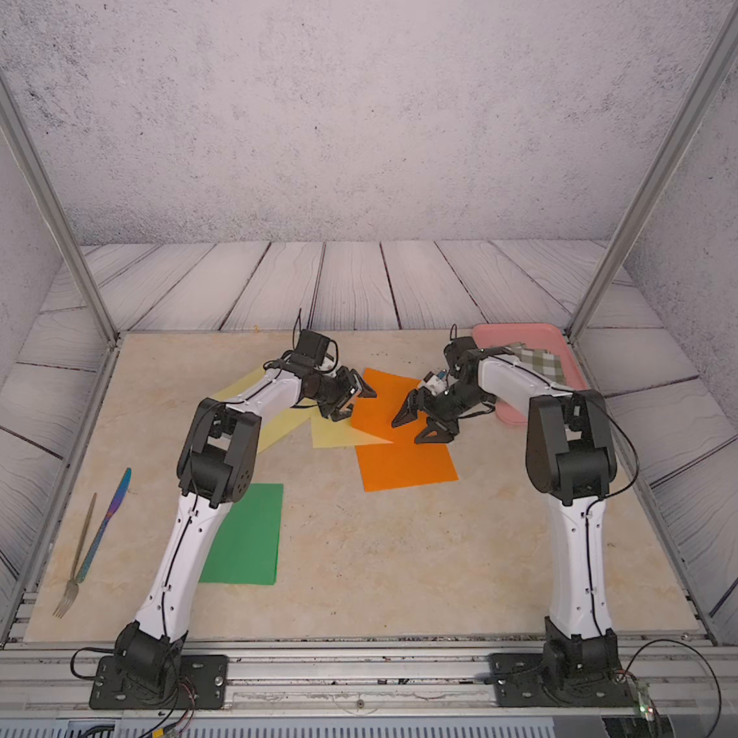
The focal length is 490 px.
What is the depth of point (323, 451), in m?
1.022
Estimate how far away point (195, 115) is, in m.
0.884
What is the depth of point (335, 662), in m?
0.776
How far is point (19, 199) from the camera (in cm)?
91.9
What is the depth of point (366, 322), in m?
1.263
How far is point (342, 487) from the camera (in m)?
0.967
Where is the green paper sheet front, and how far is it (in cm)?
(250, 521), 70.8 cm
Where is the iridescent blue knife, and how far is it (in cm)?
(121, 492), 96.2 cm
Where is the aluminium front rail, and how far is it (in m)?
(276, 689), 0.745 m
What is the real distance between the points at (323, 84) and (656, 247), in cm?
72.3
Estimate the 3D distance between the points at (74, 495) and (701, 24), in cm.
136.1
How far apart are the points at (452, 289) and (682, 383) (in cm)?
49.5
